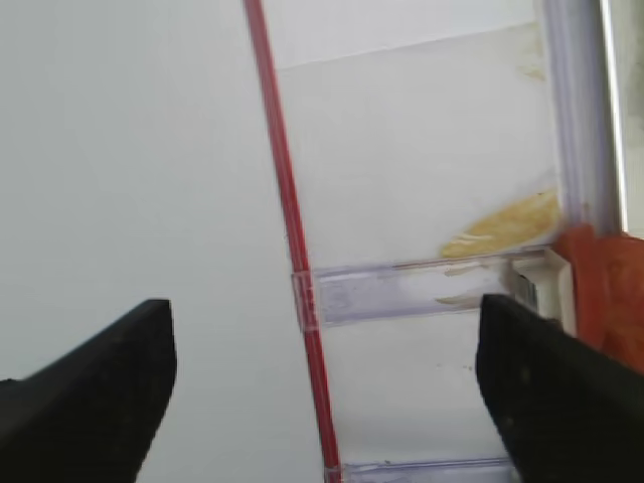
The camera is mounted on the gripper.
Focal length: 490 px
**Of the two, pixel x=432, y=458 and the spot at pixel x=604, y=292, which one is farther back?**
pixel x=432, y=458

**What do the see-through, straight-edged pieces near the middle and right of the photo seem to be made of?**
Clear plastic

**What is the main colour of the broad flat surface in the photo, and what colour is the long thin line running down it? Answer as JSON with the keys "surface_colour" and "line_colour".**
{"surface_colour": "white", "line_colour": "red"}

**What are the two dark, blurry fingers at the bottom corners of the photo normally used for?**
Gripping and holding objects

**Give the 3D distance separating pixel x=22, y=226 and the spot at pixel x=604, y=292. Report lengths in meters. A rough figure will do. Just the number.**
0.35

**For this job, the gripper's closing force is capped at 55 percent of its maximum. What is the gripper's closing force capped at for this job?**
The closing force is capped at 55 percent of its maximum.

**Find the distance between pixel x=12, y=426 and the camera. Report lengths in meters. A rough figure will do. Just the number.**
0.07

